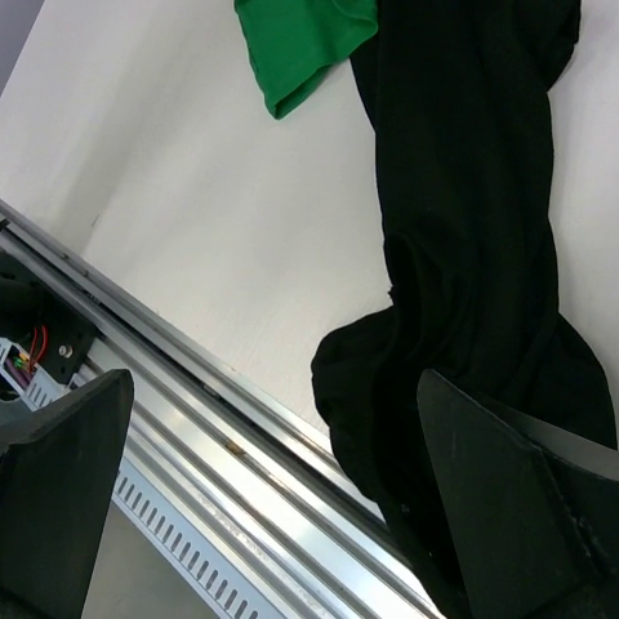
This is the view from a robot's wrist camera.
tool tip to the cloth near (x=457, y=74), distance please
Roughly 29.5cm.
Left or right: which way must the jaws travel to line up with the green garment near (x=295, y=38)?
Right.
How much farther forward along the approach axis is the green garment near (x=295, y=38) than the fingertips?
Roughly 36.5cm.
